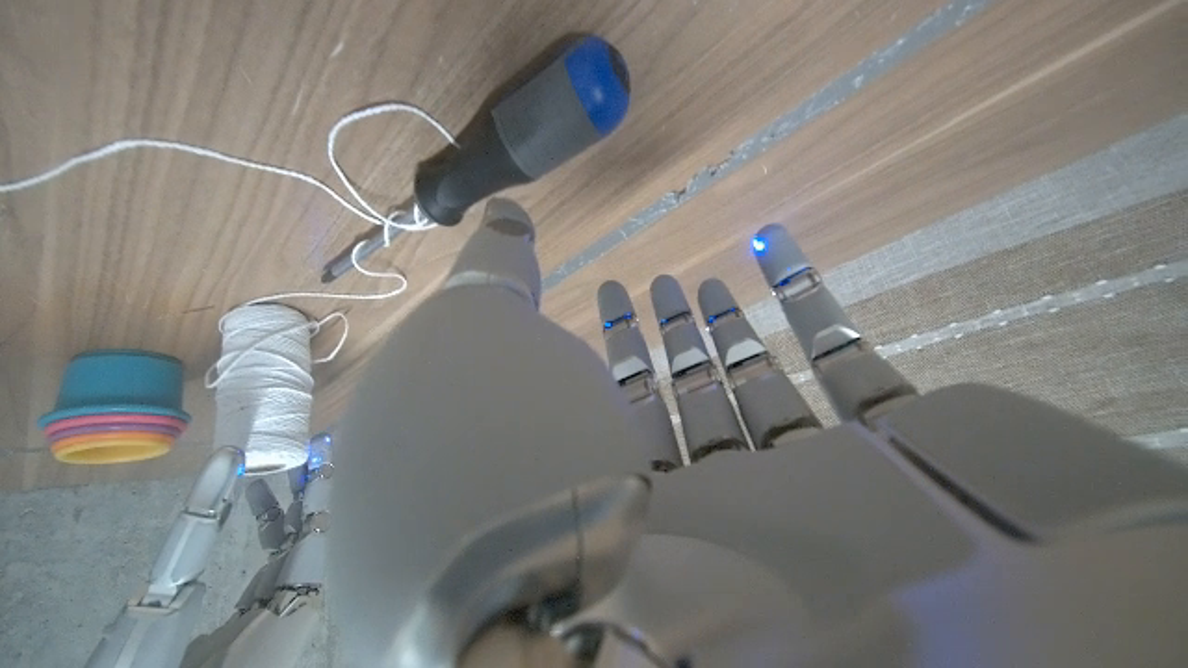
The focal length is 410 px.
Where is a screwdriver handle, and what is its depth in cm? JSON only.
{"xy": [529, 128], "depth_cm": 16.5}
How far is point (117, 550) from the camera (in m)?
0.627
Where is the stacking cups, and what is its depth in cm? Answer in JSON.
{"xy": [114, 403], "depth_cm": 28.7}
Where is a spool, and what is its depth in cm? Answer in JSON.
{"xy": [266, 379], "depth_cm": 27.3}
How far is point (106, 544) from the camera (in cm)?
62.1
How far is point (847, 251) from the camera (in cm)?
39.7
